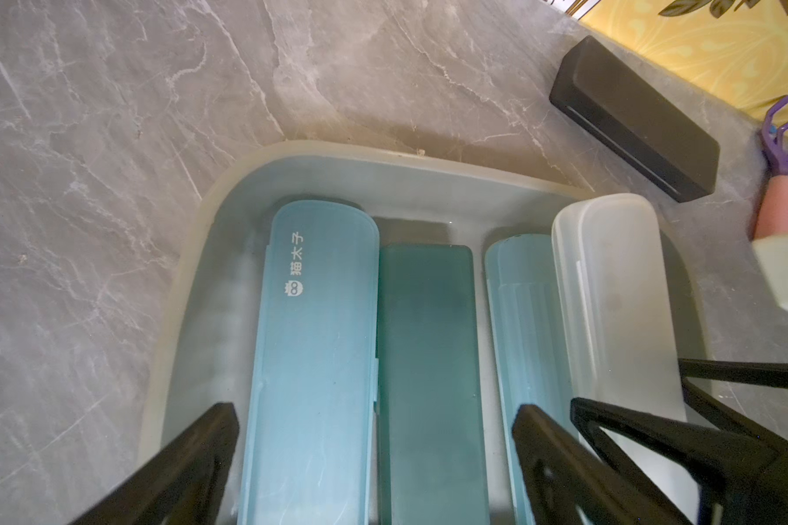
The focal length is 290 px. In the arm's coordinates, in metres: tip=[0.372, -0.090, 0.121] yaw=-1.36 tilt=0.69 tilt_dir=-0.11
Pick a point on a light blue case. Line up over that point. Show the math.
Light blue case: pixel (315, 340)
Spot straight below the gripper: (331, 369)
Gap right in the picture ≈ -0.011 m
Gap up in the picture ≈ 0.017 m
Picture right, in the arm's axes = (cos(yaw), sin(yaw)) = (cos(-1.36), sin(-1.36)) = (0.209, -0.978)
Picture up, in the arm's axes = (-sin(yaw), cos(yaw)) = (0.978, 0.209)
Move = gap right × picture right + gap up × picture up = -0.011 × (0.209, -0.978) + 0.017 × (0.978, 0.209) = (0.014, 0.014) m
New position = tip + move = (0.372, -0.090) + (0.014, 0.014) = (0.386, -0.076) m
Length of the move = √(0.014² + 0.014²) = 0.01980 m
Lined up before the move (within 0.02 m)? 0.01980 < 0.02, so yes
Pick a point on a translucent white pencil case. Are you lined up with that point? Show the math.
Translucent white pencil case: pixel (606, 281)
Spot straight below the gripper: (331, 369)
Gap right in the picture ≈ 0.158 m
Gap up in the picture ≈ 0.050 m
Picture right, in the arm's axes = (cos(yaw), sin(yaw)) = (cos(-1.36), sin(-1.36)) = (0.209, -0.978)
Picture up, in the arm's axes = (-sin(yaw), cos(yaw)) = (0.978, 0.209)
Move = gap right × picture right + gap up × picture up = 0.158 × (0.209, -0.978) + 0.050 × (0.978, 0.209) = (0.082, -0.144) m
New position = tip + move = (0.372, -0.090) + (0.082, -0.144) = (0.454, -0.234) m
Length of the move = √(0.082² + (-0.144)²) = 0.166 m
Lined up (within 0.02 m)? 0.166 ≥ 0.02, so no
